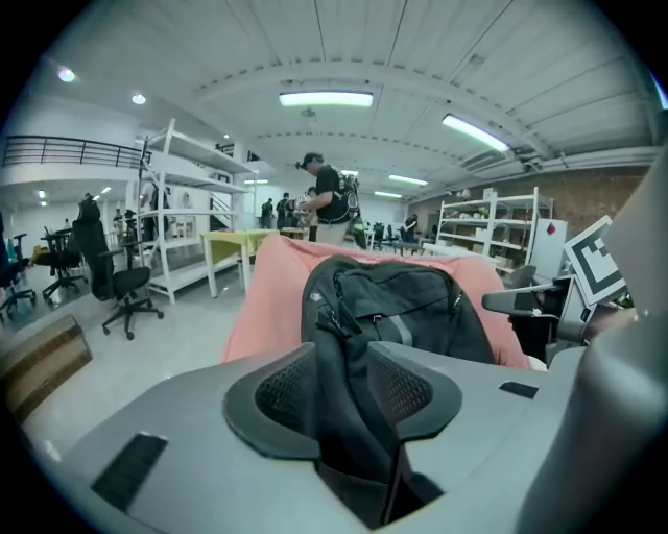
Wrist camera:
Find the distance between pixel (254, 142) and the camera. Answer in cm. Digits only.
313
How far is pixel (254, 142) to pixel (219, 167), in cm? Digits only.
159
How far into the scene is pixel (307, 257), counting from the camera, in cm? Digits only.
39
Along the viewing direction, how far away is pixel (234, 164), in cm? Digits only.
221
When you look at this photo, can you tell me which of the two, pixel (328, 136) or pixel (254, 340), is positioned farther away from the camera that took it?
pixel (328, 136)
